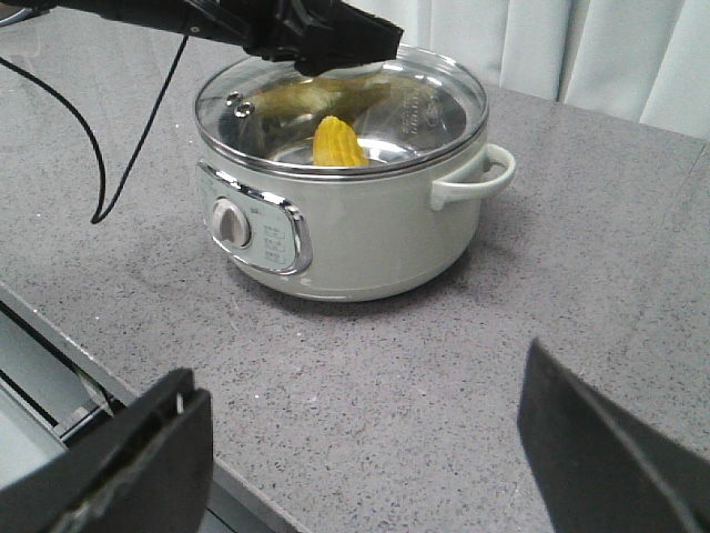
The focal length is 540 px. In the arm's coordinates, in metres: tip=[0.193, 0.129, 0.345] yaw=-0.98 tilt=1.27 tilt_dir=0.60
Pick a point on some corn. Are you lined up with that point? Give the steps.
Corn: pixel (336, 149)
Where the gripper would land if lowered straight down: below the image
Error right in the image ≈ -0.020 m
Error up in the image ≈ 0.359 m
Image right, in the arm's axes = (cos(yaw), sin(yaw)) = (cos(-0.98), sin(-0.98)) = (0.557, -0.830)
Image up, in the arm's axes = (-sin(yaw), cos(yaw)) = (0.830, 0.557)
Move = error right × image right + error up × image up = -0.020 × (0.557, -0.830) + 0.359 × (0.830, 0.557) = (0.287, 0.217) m
Target = tip + move = (0.193, 0.129) + (0.287, 0.217) = (0.480, 0.346) m
Distance to move = √(0.287² + 0.217²) = 0.360 m
Lined up (within 0.02 m)? 0.360 ≥ 0.02, so no
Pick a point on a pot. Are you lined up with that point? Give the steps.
Pot: pixel (341, 233)
Where the gripper would land if lowered straight down: below the image
Error right in the image ≈ -0.015 m
Error up in the image ≈ 0.244 m
Image right, in the arm's axes = (cos(yaw), sin(yaw)) = (cos(-0.98), sin(-0.98)) = (0.557, -0.830)
Image up, in the arm's axes = (-sin(yaw), cos(yaw)) = (0.830, 0.557)
Move = error right × image right + error up × image up = -0.015 × (0.557, -0.830) + 0.244 × (0.830, 0.557) = (0.194, 0.148) m
Target = tip + move = (0.193, 0.129) + (0.194, 0.148) = (0.387, 0.277) m
Distance to move = √(0.194² + 0.148²) = 0.244 m
Lined up (within 0.02 m)? 0.244 ≥ 0.02, so no
